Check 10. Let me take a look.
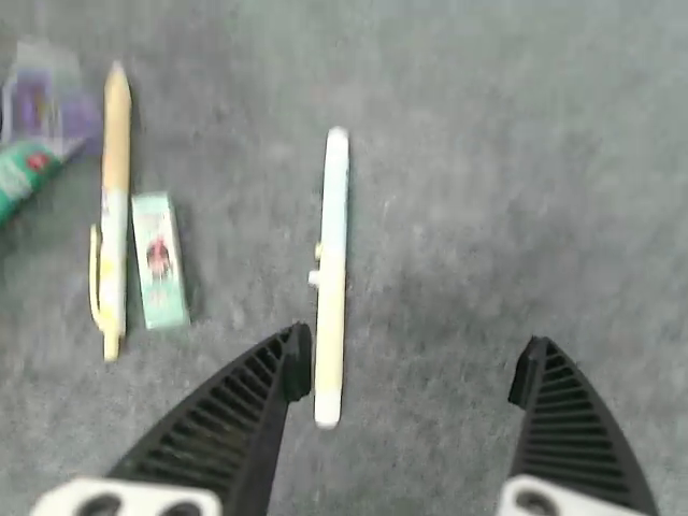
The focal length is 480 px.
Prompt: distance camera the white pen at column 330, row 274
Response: Looks like 23.3 centimetres.

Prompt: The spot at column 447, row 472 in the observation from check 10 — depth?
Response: About 22.1 centimetres from the camera.

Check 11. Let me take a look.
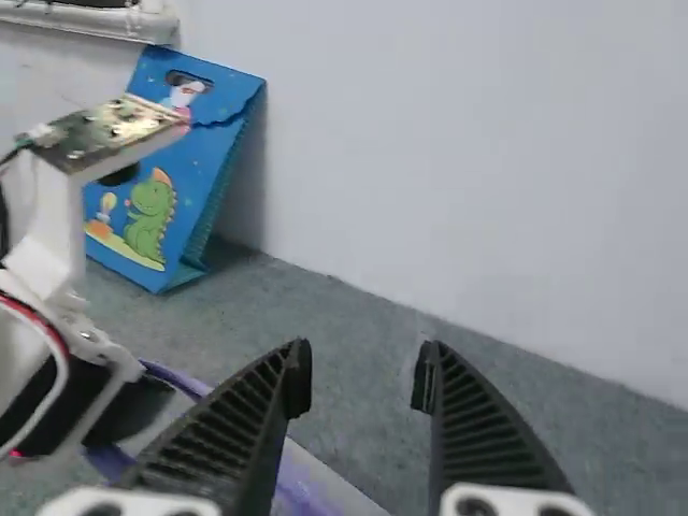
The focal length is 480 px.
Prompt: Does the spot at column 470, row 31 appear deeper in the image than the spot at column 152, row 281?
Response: nope

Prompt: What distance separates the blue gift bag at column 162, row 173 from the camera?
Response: 54.0 centimetres, roughly.

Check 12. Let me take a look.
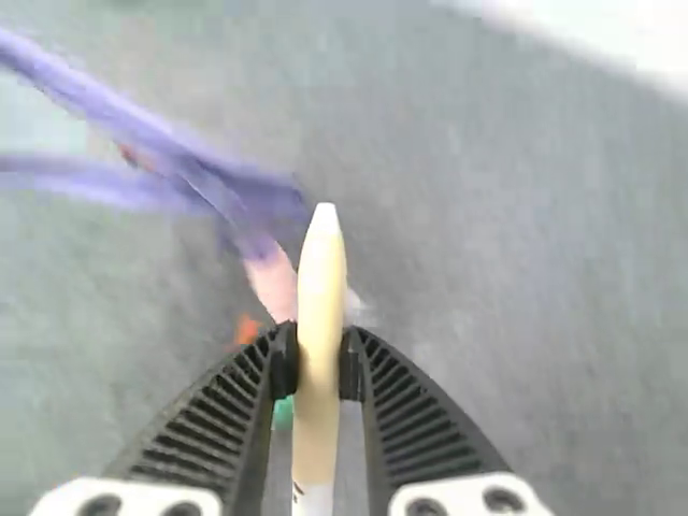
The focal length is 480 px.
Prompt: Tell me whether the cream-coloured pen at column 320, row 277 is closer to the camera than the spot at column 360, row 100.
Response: yep

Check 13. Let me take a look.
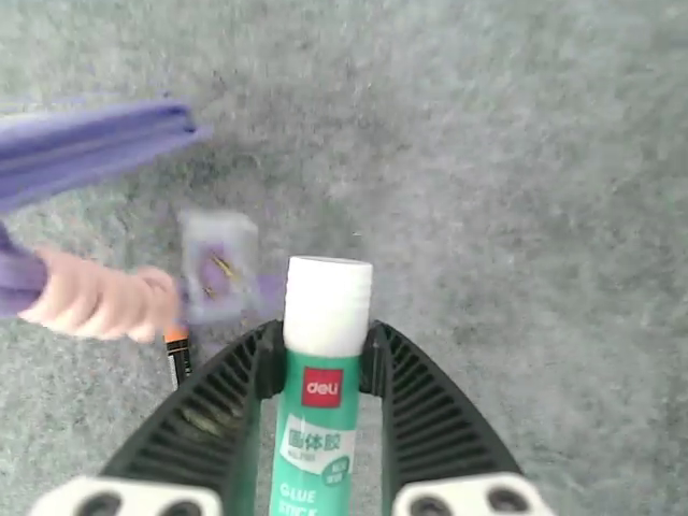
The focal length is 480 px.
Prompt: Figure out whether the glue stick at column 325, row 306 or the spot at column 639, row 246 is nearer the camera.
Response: I'd say the glue stick at column 325, row 306.

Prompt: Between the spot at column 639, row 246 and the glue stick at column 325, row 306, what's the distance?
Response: They're about 17.1 centimetres apart.

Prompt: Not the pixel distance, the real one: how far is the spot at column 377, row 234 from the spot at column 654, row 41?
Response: Approximately 16.2 centimetres.

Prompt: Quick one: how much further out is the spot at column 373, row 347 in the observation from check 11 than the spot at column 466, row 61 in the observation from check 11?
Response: 7.1 centimetres more distance.

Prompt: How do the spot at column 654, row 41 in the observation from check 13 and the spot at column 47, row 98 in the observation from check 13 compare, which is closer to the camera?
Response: The spot at column 654, row 41 in the observation from check 13, by the look of it.

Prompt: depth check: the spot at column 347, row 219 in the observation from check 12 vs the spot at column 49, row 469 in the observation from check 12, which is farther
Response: The spot at column 347, row 219 in the observation from check 12 is the more distant one.

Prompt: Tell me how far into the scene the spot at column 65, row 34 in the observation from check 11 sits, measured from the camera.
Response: That's 64.4 centimetres.

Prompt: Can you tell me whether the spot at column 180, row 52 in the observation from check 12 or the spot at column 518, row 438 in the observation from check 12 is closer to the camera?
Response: the spot at column 518, row 438 in the observation from check 12

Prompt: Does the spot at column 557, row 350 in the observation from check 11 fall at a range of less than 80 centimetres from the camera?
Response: yep

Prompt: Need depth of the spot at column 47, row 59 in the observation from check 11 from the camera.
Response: Roughly 68.3 centimetres from the viewpoint.

